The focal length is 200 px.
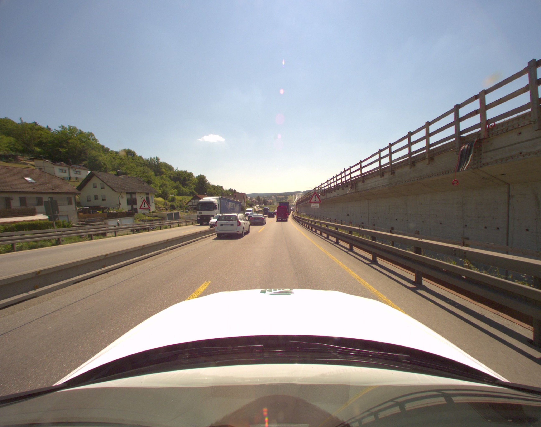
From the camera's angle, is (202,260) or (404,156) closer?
(202,260)

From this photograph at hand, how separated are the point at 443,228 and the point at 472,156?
381 cm

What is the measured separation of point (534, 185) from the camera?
5.92m

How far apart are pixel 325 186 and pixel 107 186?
49.4 metres

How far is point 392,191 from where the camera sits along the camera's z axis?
1212cm

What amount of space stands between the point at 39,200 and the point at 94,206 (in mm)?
22377

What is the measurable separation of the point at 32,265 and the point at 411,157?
15164mm

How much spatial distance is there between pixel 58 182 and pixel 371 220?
1799 inches

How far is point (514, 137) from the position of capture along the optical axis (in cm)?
551

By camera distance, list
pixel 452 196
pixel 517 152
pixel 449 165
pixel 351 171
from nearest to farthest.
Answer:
1. pixel 517 152
2. pixel 449 165
3. pixel 452 196
4. pixel 351 171

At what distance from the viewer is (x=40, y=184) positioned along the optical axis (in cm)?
2960

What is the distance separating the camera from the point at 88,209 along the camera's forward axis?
3921 centimetres

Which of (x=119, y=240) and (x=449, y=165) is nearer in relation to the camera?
(x=449, y=165)

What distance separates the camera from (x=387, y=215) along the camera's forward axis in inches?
544

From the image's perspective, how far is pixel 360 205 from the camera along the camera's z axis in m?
18.4

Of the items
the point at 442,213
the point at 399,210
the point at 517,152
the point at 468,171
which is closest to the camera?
the point at 517,152

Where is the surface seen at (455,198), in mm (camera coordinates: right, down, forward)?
(7650, -575, 8568)

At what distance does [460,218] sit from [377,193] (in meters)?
5.79

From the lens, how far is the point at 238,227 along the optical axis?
11903 millimetres

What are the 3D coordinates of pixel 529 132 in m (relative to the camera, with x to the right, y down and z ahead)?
(6.51, -2.01, 5.17)

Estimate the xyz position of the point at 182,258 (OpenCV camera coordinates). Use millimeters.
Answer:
(-3186, 1568, 7001)

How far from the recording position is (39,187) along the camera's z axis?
95.3 feet

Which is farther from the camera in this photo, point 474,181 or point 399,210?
point 399,210
